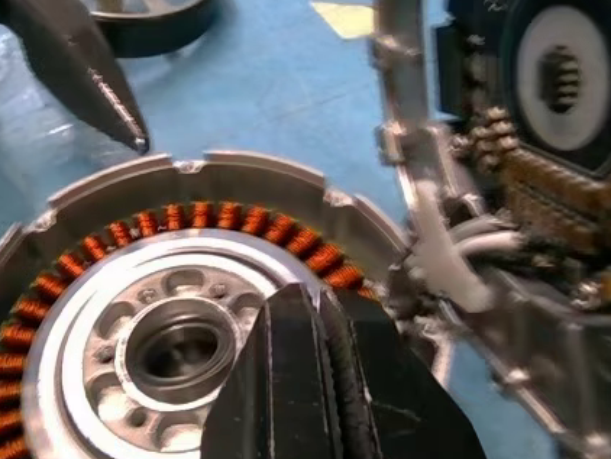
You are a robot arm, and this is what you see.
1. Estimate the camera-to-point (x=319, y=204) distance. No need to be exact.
It's about 0.13 m away.
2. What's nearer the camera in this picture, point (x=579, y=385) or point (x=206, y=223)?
It looks like point (x=579, y=385) is nearer.
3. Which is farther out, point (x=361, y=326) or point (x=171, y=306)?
Point (x=171, y=306) is the farther one.
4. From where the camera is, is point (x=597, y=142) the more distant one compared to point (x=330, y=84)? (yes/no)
No.
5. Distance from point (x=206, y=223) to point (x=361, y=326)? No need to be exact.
Approximately 0.06 m.
